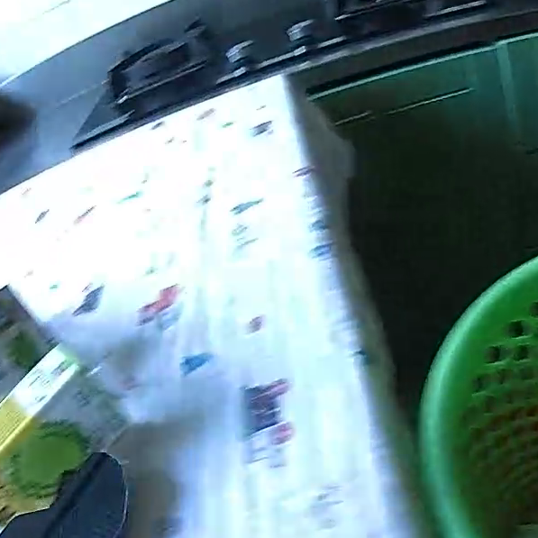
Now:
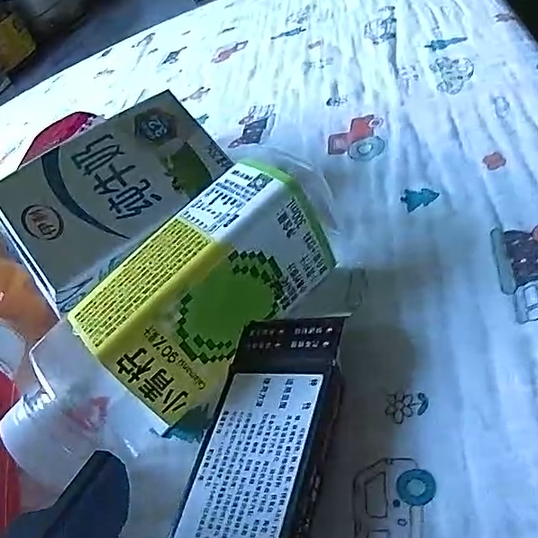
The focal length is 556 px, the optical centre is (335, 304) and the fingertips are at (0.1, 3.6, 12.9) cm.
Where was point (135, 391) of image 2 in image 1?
out of view
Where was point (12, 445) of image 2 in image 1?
out of view
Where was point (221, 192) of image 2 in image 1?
[37, 376]
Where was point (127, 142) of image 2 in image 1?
out of view
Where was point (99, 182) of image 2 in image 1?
out of view
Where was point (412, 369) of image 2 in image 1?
[174, 500]
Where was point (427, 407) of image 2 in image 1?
[181, 528]
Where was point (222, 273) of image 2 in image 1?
[37, 438]
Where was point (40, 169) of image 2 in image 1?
out of view
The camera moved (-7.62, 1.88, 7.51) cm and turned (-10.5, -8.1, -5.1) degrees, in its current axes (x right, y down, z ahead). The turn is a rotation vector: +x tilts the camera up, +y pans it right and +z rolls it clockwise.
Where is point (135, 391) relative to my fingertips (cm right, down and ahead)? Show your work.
Match in image 1: out of view, so can't triangulate
Depth ≈ 19.0 cm
Right of the camera ≈ -7.2 cm
Down from the camera ≈ 3.2 cm
Offset = (right, down, depth) - fingertips = (-7.2, 3.2, 19.0) - (0.1, 3.6, 12.9) = (-7.3, -0.4, 6.1) cm
Between the fingers? no
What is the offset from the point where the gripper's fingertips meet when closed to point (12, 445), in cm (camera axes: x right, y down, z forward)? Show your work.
Match in image 1: out of view, so can't triangulate
Depth ≈ 17.9 cm
Right of the camera ≈ -12.2 cm
Down from the camera ≈ 5.3 cm
Offset = (right, down, depth) - fingertips = (-12.2, 5.3, 17.9) - (0.1, 3.6, 12.9) = (-12.3, 1.7, 5.0) cm
Between the fingers? no
